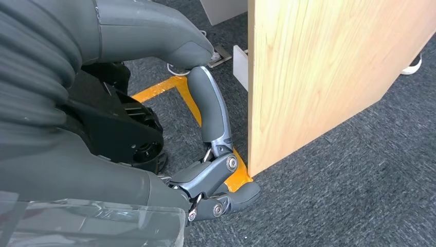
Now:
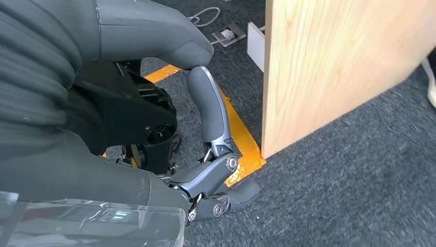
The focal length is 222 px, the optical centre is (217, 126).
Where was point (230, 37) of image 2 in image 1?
[216, 59]
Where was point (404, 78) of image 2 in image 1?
[379, 98]
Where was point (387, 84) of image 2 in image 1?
[364, 104]
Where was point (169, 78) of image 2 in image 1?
[157, 98]
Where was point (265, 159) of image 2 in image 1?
[252, 177]
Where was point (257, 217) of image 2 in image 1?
[245, 237]
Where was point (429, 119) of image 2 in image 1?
[403, 136]
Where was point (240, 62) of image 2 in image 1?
[226, 82]
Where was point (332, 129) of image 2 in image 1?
[316, 147]
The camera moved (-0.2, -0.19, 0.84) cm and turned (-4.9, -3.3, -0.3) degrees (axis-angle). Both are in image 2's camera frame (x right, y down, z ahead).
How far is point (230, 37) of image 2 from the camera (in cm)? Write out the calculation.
Match in image 1: (216, 59)
Lens distortion: small
Without the rotation = (216, 59) rotated by (4.9, 3.3, 0.3) degrees = (229, 38)
Shift in x = 229 - 230 = -1 px, too small to triangulate
Depth: about 110.4 cm
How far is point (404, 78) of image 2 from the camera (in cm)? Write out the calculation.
Match in image 1: (379, 98)
Lens distortion: small
Without the rotation = (379, 98) rotated by (4.9, 3.3, 0.3) degrees = (402, 78)
Shift in x = 402 - 404 = -2 px, too small to triangulate
Depth: about 83.9 cm
